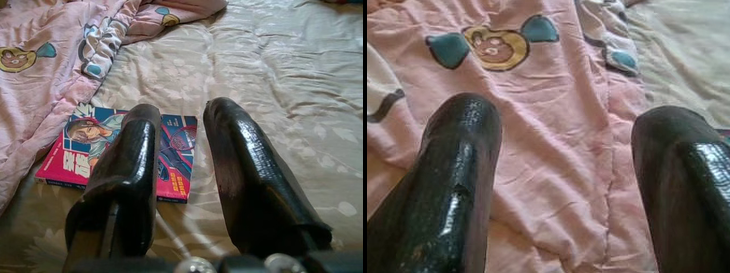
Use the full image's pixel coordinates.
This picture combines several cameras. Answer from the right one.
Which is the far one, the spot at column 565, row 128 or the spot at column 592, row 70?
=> the spot at column 592, row 70
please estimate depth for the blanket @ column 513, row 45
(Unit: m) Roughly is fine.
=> about 0.47 m
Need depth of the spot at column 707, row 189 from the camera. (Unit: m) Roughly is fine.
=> about 0.07 m
